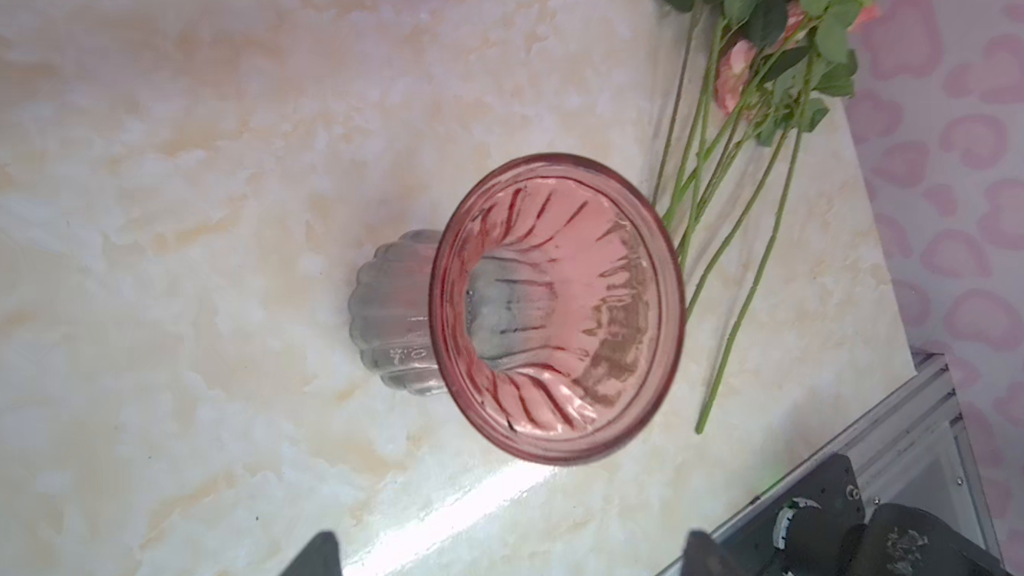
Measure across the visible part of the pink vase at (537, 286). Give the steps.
Real span ~ 9.3 cm
Opposite edges: (465, 416), (605, 167)
Span in the image = sqrt((605 - 465)**2 + (416 - 167)**2) = 286 px
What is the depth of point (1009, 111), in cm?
51.5
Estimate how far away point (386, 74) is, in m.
0.376
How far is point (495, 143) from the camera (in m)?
0.406
